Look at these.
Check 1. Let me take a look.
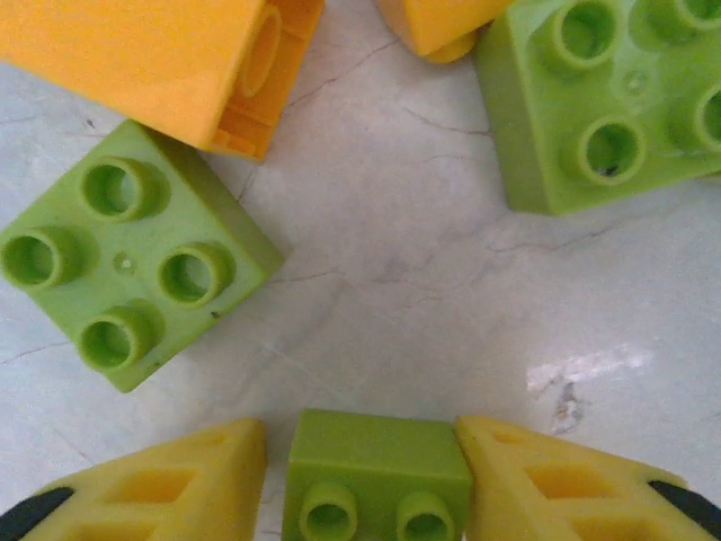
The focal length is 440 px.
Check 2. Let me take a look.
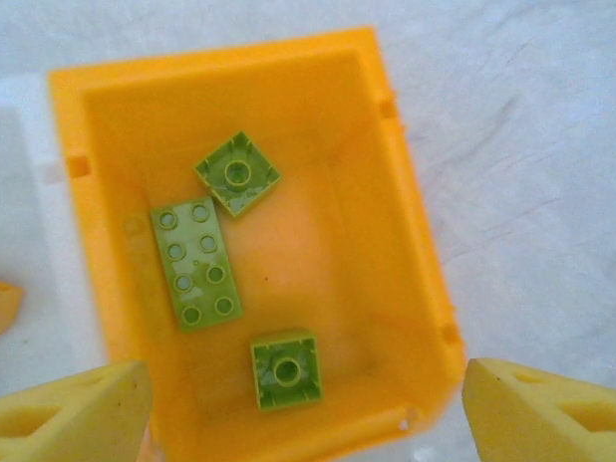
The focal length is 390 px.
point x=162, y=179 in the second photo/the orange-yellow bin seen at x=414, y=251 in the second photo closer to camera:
The orange-yellow bin seen at x=414, y=251 in the second photo
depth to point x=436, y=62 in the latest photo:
0.243 m
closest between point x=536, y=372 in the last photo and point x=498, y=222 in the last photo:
Point x=536, y=372 in the last photo
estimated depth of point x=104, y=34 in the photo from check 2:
0.209 m
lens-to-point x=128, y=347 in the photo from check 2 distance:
0.125 m
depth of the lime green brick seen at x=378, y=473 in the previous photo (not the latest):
0.073 m
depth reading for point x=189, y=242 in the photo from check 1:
0.066 m
